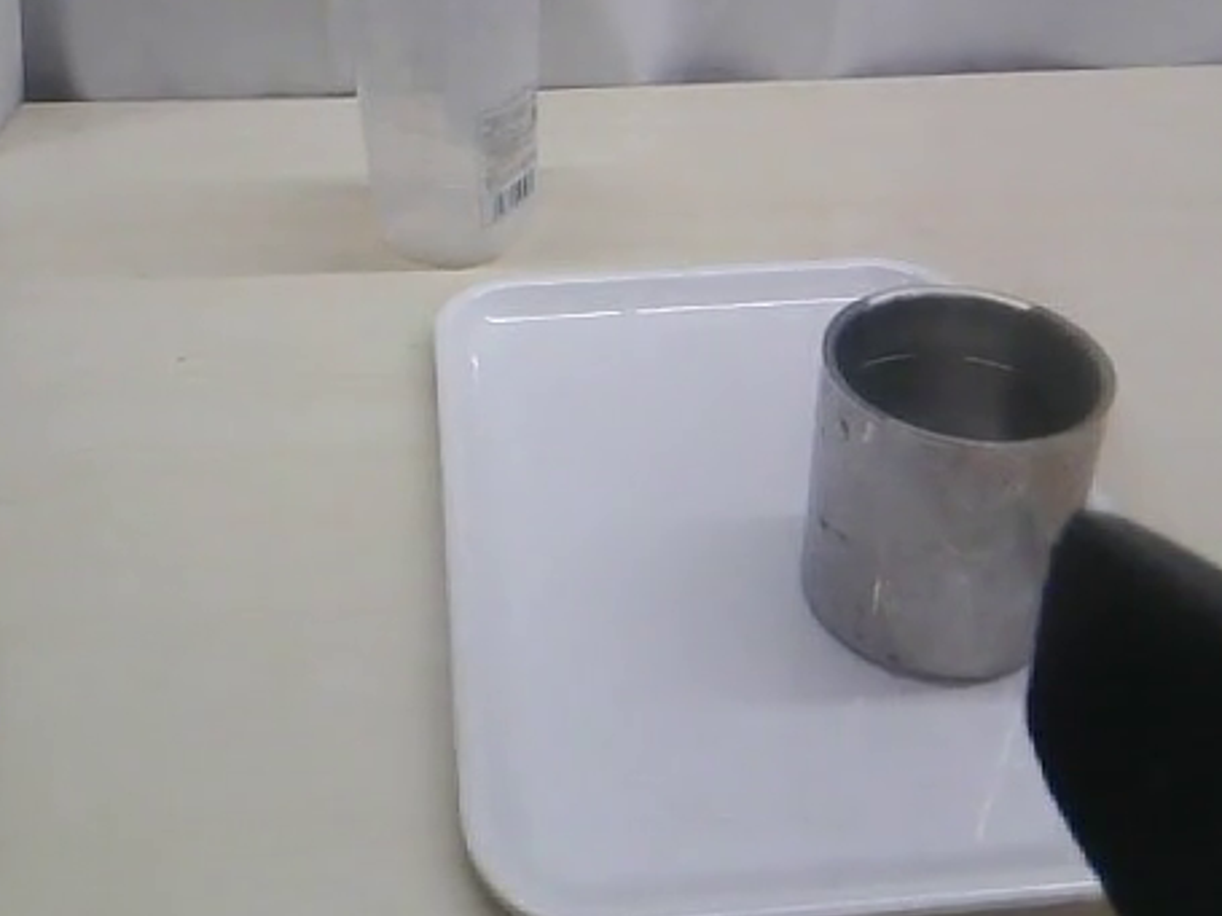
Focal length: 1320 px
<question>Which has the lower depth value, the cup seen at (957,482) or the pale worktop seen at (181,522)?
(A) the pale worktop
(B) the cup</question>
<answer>B</answer>
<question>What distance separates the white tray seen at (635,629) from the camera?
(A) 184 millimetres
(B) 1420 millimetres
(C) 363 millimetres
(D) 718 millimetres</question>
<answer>C</answer>
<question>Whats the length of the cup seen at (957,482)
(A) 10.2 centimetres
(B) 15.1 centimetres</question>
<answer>A</answer>
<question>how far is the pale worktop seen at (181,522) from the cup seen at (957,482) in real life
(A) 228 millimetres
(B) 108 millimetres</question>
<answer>A</answer>
